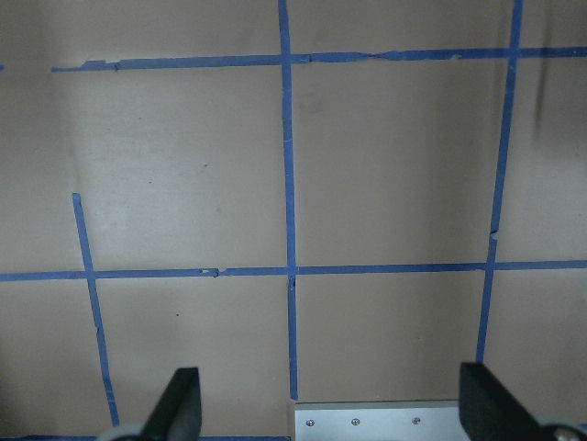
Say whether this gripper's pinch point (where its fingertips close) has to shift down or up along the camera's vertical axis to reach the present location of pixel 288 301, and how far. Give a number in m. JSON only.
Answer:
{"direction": "down", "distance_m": 0.044}

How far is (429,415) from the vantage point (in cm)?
55.4

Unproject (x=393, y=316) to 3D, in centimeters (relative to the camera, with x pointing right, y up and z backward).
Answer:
(11.8, -12.3, -52.9)

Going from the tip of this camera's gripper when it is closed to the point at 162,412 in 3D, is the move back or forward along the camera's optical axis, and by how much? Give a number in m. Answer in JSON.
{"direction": "back", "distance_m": 0.044}

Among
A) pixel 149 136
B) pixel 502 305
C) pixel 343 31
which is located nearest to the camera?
pixel 343 31

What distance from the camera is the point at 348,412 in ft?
1.819

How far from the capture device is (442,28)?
0.434 metres

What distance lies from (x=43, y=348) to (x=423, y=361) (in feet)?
1.612

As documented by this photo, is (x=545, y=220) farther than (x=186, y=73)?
Yes

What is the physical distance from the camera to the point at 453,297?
52.1 centimetres

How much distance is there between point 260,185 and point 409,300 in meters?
0.231

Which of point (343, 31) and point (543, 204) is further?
point (543, 204)

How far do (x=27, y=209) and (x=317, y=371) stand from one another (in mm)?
405

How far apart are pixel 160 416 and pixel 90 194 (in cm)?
43.3

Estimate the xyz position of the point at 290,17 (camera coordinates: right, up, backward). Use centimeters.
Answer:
(-0.9, 20.4, -43.3)

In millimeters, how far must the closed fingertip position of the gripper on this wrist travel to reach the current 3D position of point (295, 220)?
340

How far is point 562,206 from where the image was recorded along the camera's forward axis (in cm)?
48.8

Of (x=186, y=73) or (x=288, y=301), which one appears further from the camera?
(x=288, y=301)

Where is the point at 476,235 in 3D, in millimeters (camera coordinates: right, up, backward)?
(209, -21, -498)

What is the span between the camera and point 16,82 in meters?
0.452

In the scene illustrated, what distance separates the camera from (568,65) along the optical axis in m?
0.444

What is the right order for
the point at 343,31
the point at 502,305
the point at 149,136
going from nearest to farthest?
the point at 343,31 → the point at 149,136 → the point at 502,305

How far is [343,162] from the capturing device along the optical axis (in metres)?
0.475

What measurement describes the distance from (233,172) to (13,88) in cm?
25.1

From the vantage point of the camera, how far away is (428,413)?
553 mm

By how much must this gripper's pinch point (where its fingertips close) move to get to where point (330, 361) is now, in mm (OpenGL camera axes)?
(30, -126, -389)

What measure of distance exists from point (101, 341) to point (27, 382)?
12.6 centimetres
